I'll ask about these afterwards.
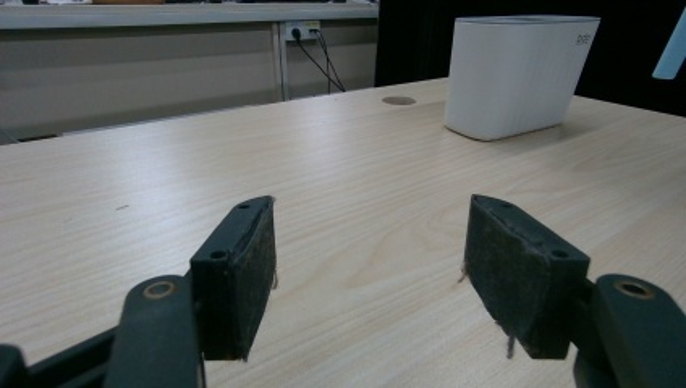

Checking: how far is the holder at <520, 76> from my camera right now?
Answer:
33.6 centimeters
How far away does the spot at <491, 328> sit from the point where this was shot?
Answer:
16.2 centimeters
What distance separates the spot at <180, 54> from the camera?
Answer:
137.7 centimeters
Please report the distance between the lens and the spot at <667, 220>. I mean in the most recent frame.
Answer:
24.6 centimeters
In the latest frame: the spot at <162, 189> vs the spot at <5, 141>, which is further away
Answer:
the spot at <5, 141>
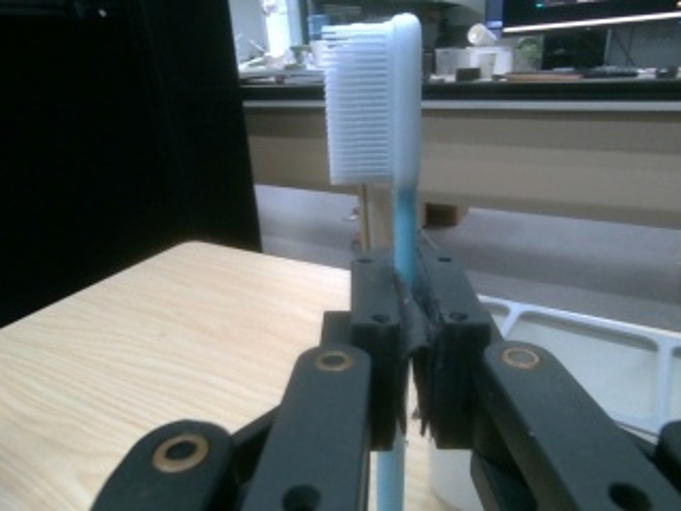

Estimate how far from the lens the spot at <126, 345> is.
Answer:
47.7 centimeters
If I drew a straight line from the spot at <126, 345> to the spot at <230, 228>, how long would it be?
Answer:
120.7 centimeters
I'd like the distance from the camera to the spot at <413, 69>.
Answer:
8.5 centimeters
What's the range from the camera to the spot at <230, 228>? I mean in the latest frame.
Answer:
165.8 centimeters
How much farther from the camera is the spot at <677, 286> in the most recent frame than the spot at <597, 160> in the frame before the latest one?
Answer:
133.9 centimeters
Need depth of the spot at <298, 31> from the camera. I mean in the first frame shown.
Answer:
155.7 centimeters
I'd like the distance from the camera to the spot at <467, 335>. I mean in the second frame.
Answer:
7.5 centimeters
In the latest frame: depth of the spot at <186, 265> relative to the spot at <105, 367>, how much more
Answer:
19.1 centimeters
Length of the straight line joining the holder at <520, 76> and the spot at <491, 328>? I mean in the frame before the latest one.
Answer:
26.7 centimeters
